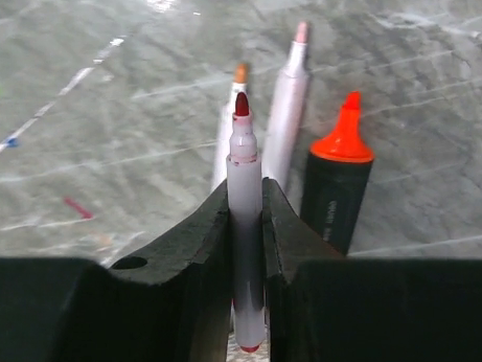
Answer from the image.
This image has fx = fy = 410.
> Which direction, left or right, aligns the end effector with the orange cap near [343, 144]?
I'd say right.
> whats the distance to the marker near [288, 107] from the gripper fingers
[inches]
Roughly 1.5in.
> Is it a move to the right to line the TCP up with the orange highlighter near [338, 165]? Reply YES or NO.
YES
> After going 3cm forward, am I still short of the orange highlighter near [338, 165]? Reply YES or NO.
NO
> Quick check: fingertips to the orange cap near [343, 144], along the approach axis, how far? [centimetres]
2.5cm along the approach axis.
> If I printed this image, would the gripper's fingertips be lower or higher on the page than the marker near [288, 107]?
In the image, the gripper's fingertips appear lower than the marker near [288, 107].
